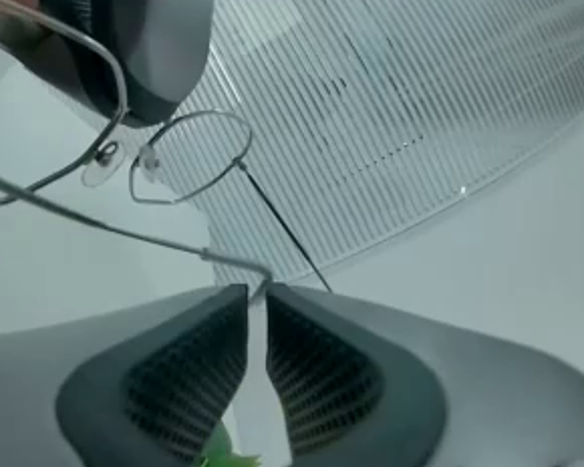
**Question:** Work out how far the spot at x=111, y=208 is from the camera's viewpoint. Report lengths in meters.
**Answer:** 0.496 m.

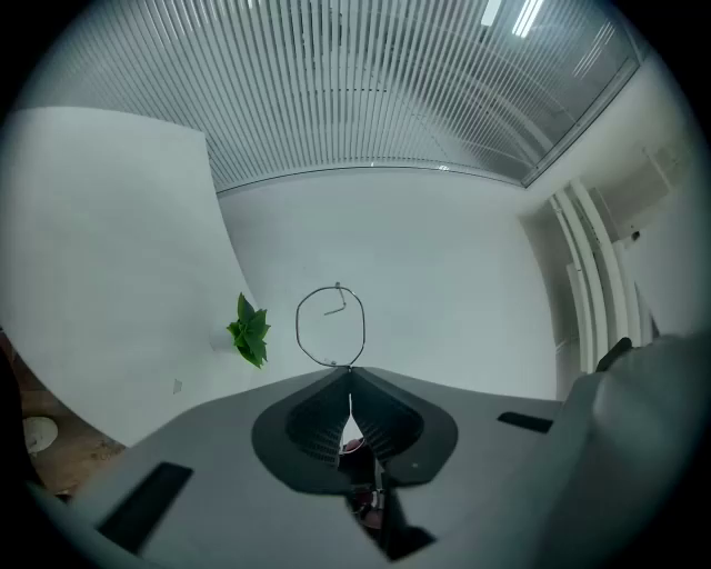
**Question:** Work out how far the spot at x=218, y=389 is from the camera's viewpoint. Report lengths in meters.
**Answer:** 0.319 m.

